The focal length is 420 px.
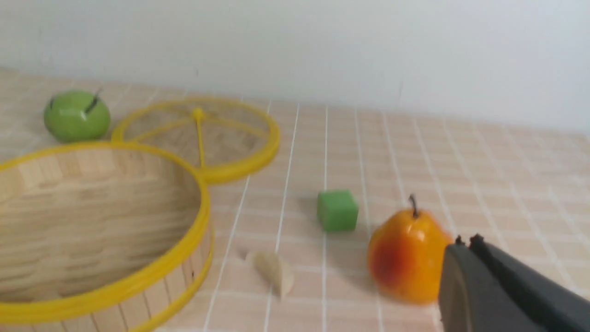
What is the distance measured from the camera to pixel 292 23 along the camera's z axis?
63.5cm

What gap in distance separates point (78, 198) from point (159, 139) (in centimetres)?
14.1

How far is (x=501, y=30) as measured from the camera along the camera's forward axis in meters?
0.609

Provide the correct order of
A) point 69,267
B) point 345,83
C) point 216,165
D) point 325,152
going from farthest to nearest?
1. point 345,83
2. point 325,152
3. point 216,165
4. point 69,267

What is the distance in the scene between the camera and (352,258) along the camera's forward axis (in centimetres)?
40.7

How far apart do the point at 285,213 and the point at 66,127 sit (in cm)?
28.3

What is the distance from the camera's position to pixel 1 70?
2.424 feet

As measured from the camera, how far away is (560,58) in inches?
24.53

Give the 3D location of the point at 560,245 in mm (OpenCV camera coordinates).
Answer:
(273, 76, 447)

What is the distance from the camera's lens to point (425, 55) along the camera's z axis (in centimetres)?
64.1

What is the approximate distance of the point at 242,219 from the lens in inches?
17.49

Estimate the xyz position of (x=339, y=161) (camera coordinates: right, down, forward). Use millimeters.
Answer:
(48, -16, 561)

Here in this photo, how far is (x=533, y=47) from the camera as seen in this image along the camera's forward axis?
618mm

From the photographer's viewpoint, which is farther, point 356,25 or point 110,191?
point 356,25

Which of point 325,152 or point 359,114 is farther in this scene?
point 359,114

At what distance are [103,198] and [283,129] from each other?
0.276 meters

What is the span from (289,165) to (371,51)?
0.790ft
